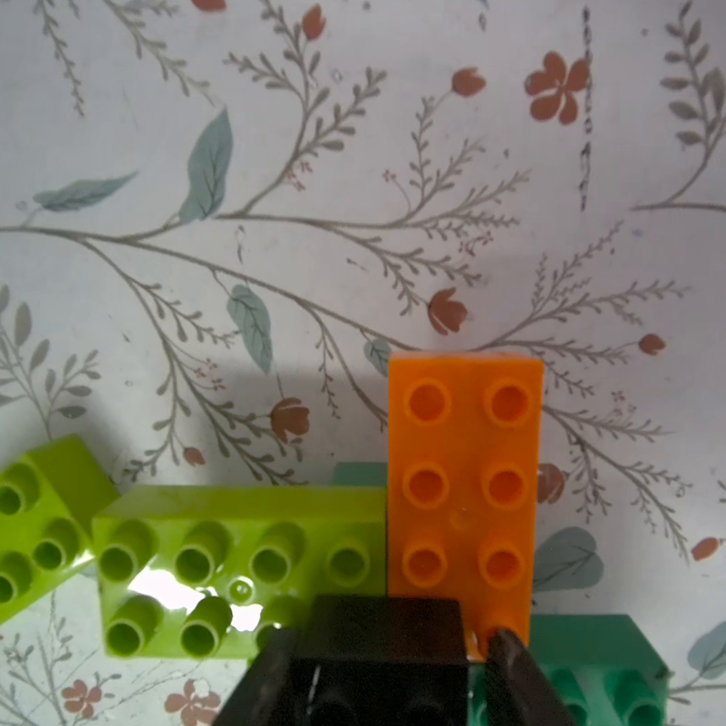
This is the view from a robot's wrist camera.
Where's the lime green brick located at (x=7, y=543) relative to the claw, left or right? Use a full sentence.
With the gripper as reference, the lime green brick located at (x=7, y=543) sits to the left.
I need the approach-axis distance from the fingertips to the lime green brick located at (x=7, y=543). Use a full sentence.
In the gripper's forward direction, the gap from the tips to the lime green brick located at (x=7, y=543) measures 3.0cm.
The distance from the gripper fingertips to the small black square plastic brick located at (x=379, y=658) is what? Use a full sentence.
The separation between the fingertips and the small black square plastic brick located at (x=379, y=658) measures 1.7cm.
